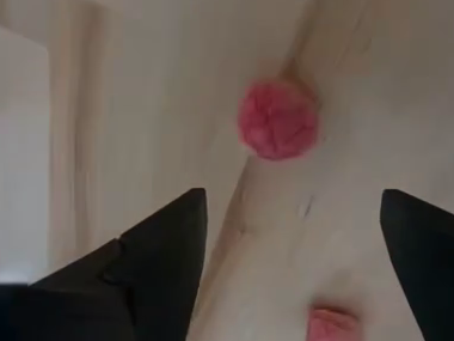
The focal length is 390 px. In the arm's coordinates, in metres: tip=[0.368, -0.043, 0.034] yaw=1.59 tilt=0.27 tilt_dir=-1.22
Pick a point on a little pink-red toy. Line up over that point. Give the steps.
Little pink-red toy: pixel (278, 110)
Spot straight below the gripper: (316, 143)
Gap right in the picture ≈ -0.012 m
Gap up in the picture ≈ 0.019 m
Picture right, in the arm's axes = (cos(yaw), sin(yaw)) = (cos(1.59), sin(1.59)) = (-0.019, 1.000)
Picture up, in the arm's axes = (-sin(yaw), cos(yaw)) = (-1.000, -0.019)
Move = gap right * picture right + gap up * picture up = -0.012 * (-0.019, 1.000) + 0.019 * (-1.000, -0.019) = (-0.019, -0.012) m
Goal = tip + move = (0.368, -0.043) + (-0.019, -0.012) = (0.349, -0.055) m
Distance to move = sqrt((-0.019)^2 + (-0.012)^2) = 0.022 m
Lined up before moving (within 0.02 m)? 0.022 >= 0.02, so no
